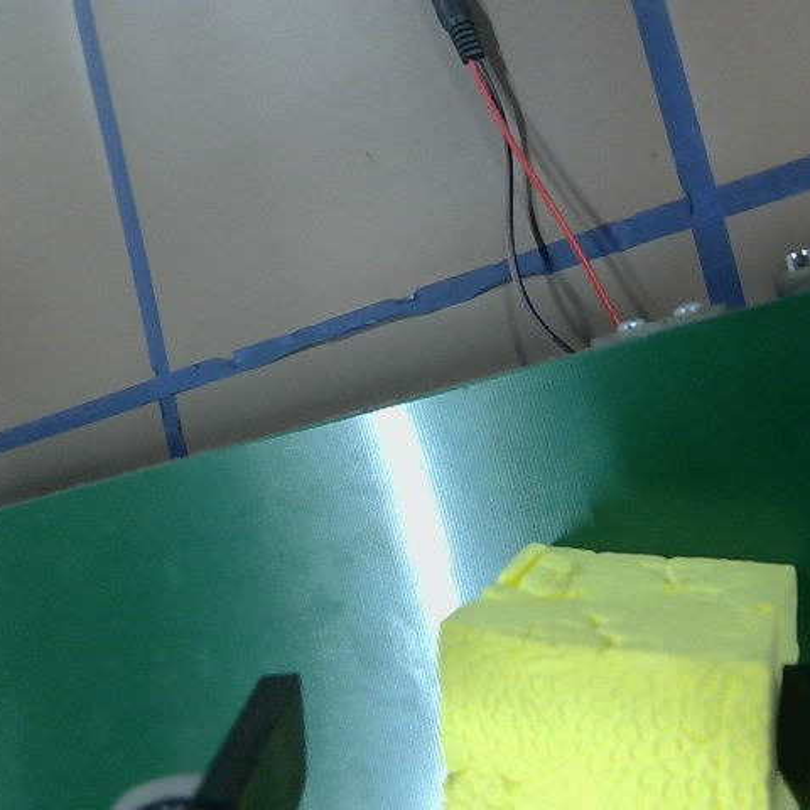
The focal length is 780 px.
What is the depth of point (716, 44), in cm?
24.4
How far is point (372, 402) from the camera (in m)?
0.302
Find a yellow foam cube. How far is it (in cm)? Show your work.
Pixel: (611, 679)
Opposite edges: (442, 677), (778, 677)
Size in the image = 778 - 442 = 336 px
Actual size ≈ 5.9 cm
Distance from the camera = focal length × actual size / size in the image = 780 × 5.9 / 336 = 13.7 cm
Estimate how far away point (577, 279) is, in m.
0.265
